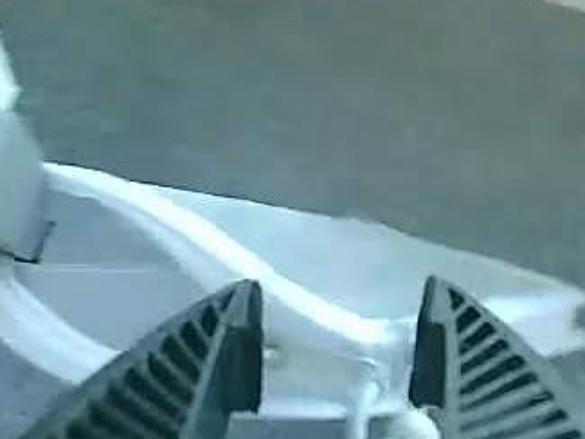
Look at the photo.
**Looking at this photo, what's the depth of the point at (279, 119)?**
approx. 48cm

**Okay, the point at (407, 225) versus the point at (558, 29): which one's closer to the camera?**
the point at (407, 225)

**Which is the closer of the two, the point at (238, 393) or the point at (288, 99)?**
the point at (238, 393)

**Straight-line distance, the point at (407, 225) to the point at (279, 119)?**
approx. 12cm

**Please report the distance between the lens and the point at (474, 202).**
approx. 41cm

**What distance separates the point at (15, 36) from the camera?**
approx. 61cm

